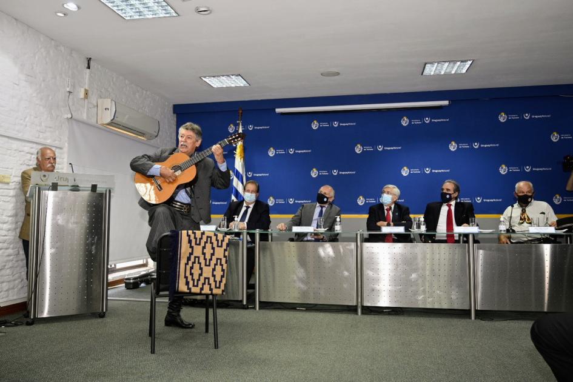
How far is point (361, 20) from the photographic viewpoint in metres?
4.66

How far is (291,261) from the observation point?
15.0 feet

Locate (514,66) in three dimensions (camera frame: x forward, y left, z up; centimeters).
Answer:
(607, -305, 167)

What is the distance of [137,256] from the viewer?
275 inches

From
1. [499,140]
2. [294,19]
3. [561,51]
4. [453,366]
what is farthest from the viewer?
[499,140]

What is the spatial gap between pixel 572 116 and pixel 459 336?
511cm

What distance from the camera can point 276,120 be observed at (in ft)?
25.7

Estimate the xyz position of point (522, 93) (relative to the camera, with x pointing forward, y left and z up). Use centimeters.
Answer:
(701, -365, 150)

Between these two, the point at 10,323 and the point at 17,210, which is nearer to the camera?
the point at 10,323

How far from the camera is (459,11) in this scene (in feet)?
14.6

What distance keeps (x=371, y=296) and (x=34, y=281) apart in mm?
2990

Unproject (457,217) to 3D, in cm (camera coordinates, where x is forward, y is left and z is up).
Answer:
(524, -197, -31)

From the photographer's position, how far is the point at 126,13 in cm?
454

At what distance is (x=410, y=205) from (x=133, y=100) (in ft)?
15.1

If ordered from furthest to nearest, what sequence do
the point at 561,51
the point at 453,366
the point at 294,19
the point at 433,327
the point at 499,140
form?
the point at 499,140, the point at 561,51, the point at 294,19, the point at 433,327, the point at 453,366

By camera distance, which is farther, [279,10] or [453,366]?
[279,10]

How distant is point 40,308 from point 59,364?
1.34m

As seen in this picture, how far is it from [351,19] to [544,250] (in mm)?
2890

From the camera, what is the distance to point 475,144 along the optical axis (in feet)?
23.6

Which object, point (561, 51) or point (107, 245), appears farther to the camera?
point (561, 51)

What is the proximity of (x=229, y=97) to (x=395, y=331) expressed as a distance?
17.1ft

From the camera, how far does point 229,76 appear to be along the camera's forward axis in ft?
21.7

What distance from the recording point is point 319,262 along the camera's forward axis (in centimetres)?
450
